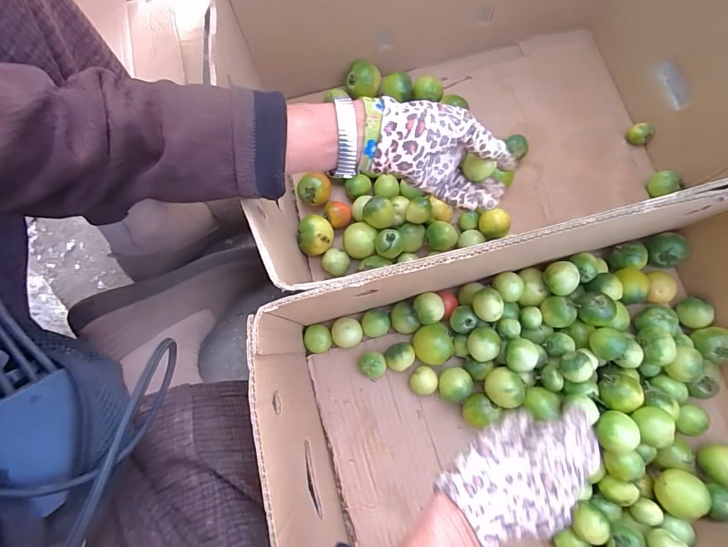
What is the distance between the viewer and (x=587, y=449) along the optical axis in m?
0.298

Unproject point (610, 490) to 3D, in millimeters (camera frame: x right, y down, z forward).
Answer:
(269, 236, 420)

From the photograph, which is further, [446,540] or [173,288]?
[173,288]

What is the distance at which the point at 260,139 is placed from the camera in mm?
297

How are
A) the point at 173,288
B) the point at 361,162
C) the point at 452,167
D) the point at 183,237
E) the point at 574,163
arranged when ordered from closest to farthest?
the point at 361,162 < the point at 452,167 < the point at 173,288 < the point at 183,237 < the point at 574,163

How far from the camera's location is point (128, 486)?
0.343 meters

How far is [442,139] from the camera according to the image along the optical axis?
0.329 meters

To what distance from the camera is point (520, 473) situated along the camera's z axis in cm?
27.4

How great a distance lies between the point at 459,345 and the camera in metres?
0.477

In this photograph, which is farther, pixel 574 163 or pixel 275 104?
pixel 574 163

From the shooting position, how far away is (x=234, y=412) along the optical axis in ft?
1.319

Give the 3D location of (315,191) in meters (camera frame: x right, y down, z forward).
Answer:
(-0.063, -0.108, 0.504)

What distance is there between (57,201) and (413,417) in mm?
420

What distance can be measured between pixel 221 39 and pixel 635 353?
1.992 feet

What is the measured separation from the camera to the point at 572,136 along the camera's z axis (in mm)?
556

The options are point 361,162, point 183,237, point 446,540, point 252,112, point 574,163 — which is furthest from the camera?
point 574,163

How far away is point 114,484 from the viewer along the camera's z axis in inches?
13.45

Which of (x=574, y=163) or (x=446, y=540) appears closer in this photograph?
(x=446, y=540)

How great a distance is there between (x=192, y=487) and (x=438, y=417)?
283 millimetres

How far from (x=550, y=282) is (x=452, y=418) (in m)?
0.204

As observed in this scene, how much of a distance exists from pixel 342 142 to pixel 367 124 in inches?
0.99

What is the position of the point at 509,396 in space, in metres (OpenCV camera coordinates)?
(0.162, 0.137, 0.428)

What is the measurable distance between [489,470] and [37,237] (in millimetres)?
649
